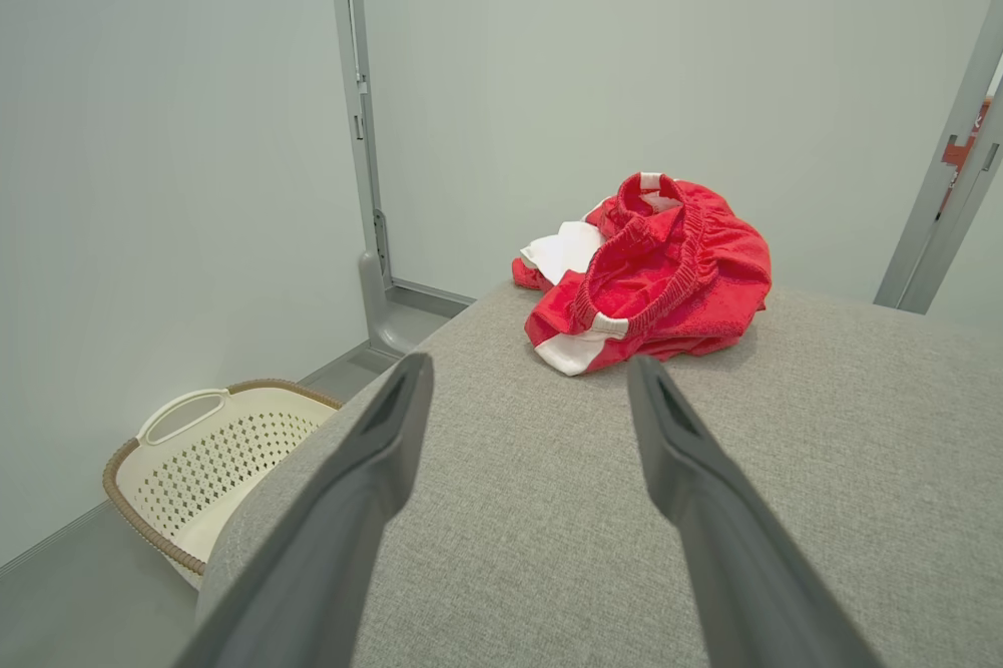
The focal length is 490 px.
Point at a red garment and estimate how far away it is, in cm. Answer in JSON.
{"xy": [663, 298], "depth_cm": 31.9}
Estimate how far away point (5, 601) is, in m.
0.538
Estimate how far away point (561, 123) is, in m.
0.840
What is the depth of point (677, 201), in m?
0.401
